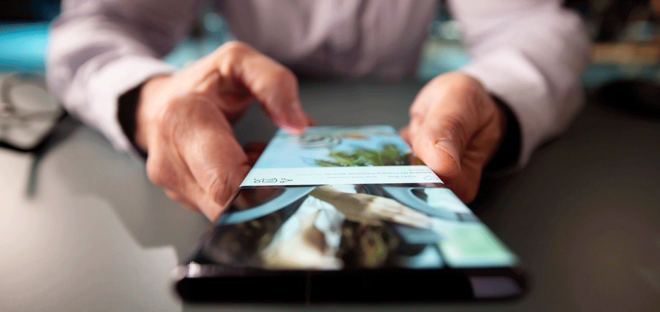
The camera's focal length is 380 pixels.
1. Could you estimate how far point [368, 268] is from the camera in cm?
around 8.1 centimetres
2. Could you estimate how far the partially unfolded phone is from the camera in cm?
around 9.3 centimetres
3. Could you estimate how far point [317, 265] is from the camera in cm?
around 8.2 centimetres
